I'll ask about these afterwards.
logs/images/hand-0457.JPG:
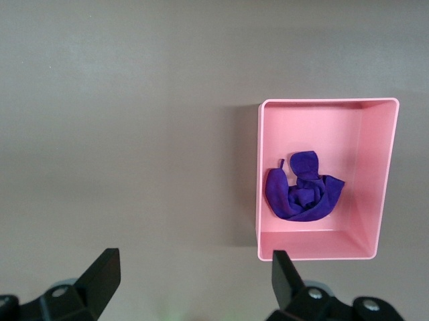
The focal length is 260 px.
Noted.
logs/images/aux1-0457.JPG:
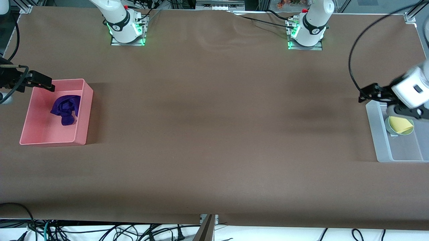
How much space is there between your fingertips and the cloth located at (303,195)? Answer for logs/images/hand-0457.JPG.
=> 17.1 inches
